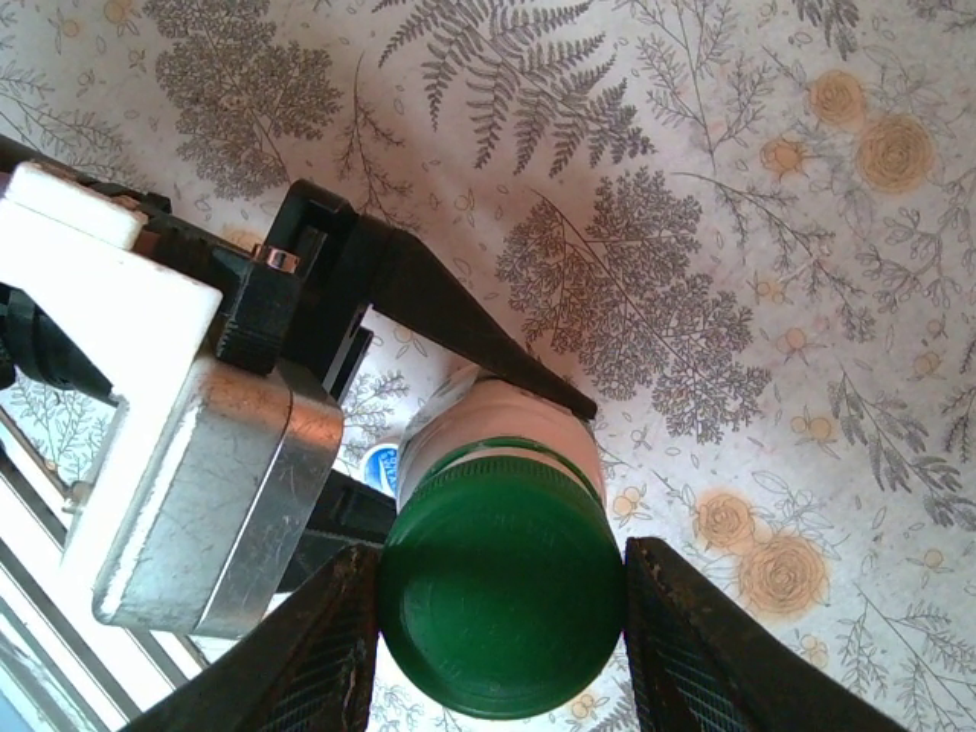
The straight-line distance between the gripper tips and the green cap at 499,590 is 0.5 centimeters.
